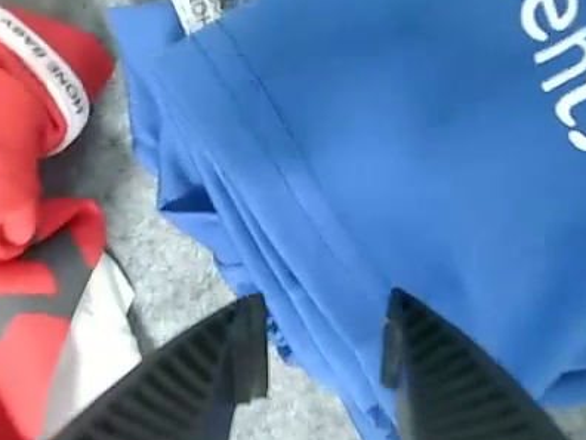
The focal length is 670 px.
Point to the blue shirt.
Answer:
(500, 140)

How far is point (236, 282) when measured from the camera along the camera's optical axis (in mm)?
190

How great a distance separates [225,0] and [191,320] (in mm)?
96

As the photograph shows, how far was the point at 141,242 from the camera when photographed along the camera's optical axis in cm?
19.7

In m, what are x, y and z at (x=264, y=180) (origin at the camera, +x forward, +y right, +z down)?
(0.148, -0.006, -0.009)

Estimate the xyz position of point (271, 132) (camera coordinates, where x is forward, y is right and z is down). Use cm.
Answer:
(14.6, -0.5, -1.9)

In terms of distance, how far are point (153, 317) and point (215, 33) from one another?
0.097 m

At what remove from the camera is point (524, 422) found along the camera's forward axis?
0.302ft

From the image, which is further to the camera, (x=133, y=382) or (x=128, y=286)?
(x=128, y=286)

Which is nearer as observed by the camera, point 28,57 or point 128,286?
point 28,57

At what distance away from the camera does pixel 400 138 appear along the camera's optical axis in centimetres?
14.9

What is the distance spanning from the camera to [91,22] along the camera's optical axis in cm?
17.6

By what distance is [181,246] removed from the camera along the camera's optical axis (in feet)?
0.648

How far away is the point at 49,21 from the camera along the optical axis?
168mm

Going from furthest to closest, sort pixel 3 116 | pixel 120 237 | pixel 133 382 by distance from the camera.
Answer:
pixel 120 237 → pixel 3 116 → pixel 133 382

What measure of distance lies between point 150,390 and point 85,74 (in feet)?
0.303

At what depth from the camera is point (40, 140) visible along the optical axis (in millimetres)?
149

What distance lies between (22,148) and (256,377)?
7.0 centimetres
